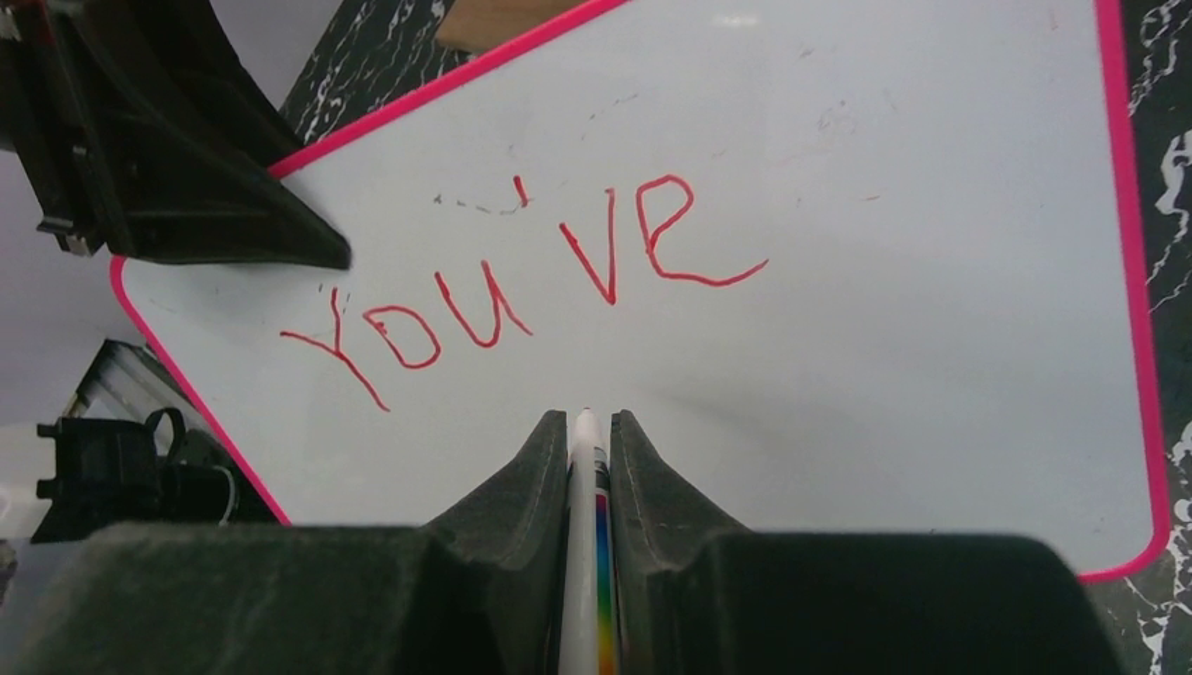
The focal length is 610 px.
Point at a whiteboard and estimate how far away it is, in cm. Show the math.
Location: (862, 333)
Edge pixels: (117, 289), (1143, 289)
Size in the image = 1143 - 117 = 1026 px
True size ≈ 43.8 cm
Distance from the camera = focal length · true size / size in the image = 610 · 43.8 / 1026 = 26.0 cm
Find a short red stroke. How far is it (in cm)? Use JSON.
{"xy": [668, 179], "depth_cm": 23.8}
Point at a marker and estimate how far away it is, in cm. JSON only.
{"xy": [589, 584], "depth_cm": 10.0}
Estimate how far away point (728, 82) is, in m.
0.220
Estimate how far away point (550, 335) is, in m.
0.272
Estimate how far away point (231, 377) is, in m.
0.306
